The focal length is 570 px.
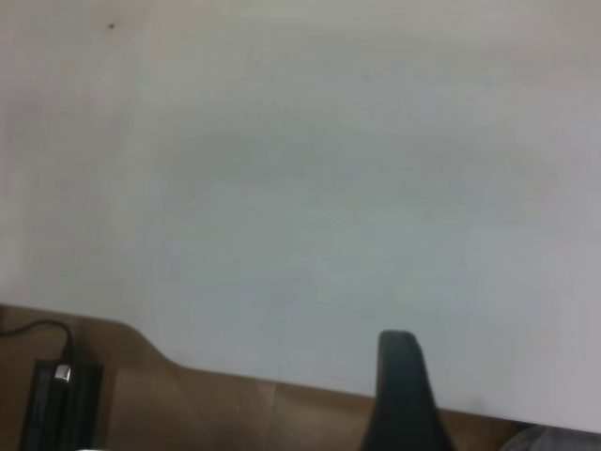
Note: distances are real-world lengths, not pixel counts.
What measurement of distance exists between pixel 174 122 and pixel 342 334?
21.4 cm

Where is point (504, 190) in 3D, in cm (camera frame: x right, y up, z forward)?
(15.5, 3.0, 42.5)

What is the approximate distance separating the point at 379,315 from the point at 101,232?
21.8cm

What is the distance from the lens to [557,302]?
0.40 metres

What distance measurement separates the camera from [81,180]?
45.2 cm

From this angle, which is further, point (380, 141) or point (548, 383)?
point (380, 141)

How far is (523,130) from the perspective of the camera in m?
0.44

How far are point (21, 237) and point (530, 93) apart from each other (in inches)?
16.01

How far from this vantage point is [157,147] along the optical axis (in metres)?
0.46

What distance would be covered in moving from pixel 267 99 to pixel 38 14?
0.22 meters

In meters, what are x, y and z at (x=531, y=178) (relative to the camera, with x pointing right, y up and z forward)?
(0.175, 0.039, 0.426)

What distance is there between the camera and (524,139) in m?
0.43

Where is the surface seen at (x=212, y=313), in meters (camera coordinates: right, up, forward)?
(-0.060, -0.060, 0.415)

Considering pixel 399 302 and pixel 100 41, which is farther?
pixel 100 41

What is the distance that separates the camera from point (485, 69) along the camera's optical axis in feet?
1.49

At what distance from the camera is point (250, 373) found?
40.2 cm

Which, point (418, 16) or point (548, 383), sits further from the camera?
point (418, 16)

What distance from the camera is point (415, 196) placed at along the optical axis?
429 mm

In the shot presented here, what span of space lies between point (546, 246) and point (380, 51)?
0.20 meters

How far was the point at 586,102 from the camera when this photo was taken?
439 millimetres

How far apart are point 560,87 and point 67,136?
0.39 m
